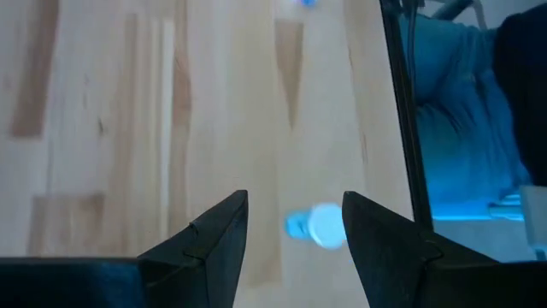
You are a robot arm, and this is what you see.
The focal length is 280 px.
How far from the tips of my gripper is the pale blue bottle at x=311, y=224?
79 millimeters

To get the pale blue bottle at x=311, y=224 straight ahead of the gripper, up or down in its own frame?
down

